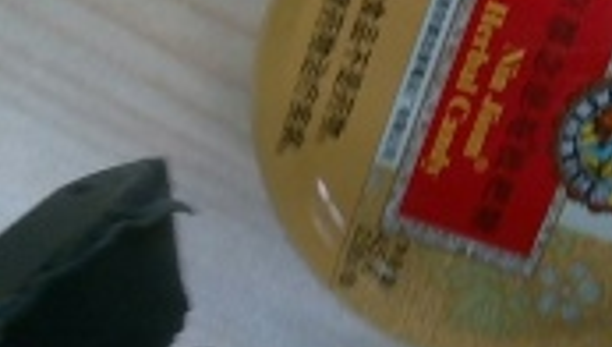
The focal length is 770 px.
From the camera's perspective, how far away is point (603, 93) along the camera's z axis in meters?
0.088

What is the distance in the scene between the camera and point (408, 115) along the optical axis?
0.303 ft

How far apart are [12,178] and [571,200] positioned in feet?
0.280

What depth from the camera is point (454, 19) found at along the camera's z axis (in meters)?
0.088

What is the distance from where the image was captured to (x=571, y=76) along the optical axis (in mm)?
88

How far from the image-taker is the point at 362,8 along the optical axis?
90mm

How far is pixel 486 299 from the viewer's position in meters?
0.098

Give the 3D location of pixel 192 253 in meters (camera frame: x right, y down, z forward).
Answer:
(-0.017, 0.012, 0.128)

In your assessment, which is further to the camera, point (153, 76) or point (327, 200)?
point (153, 76)

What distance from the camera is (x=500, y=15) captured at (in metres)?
0.087

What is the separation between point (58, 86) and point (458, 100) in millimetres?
63

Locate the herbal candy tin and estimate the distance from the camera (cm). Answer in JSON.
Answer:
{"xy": [535, 86], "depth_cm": 8.9}

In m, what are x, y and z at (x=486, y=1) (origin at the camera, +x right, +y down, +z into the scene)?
(0.021, -0.020, 0.087)

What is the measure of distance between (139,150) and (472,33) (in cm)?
5.8

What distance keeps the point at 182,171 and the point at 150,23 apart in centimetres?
2.3

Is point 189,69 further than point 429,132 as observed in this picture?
Yes

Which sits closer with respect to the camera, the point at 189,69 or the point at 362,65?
the point at 362,65

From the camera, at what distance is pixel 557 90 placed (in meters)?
0.088
